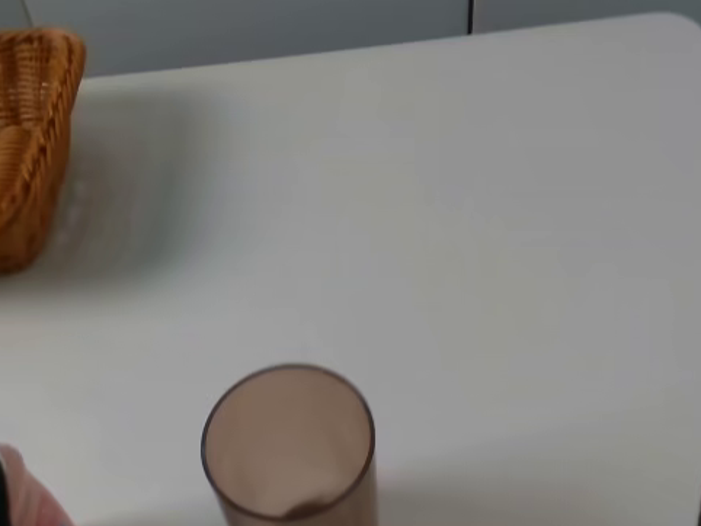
1. Of pixel column 12, row 388 and pixel column 483, row 163, which is a longer way from the camera?
Pixel column 483, row 163
2. Which object has the greater depth, pixel column 118, row 493 or pixel column 231, row 253?
Pixel column 231, row 253
3. camera to pixel column 626, row 257 distance pls
Around 20.1 in
4. distance pixel column 12, row 388 and pixel column 626, row 257
Around 13.7 in
5. How far away does pixel column 191, row 336 sit from the point where this was shot?
Around 19.2 in
6. distance from camera to pixel column 685, row 320?
Around 18.9 in
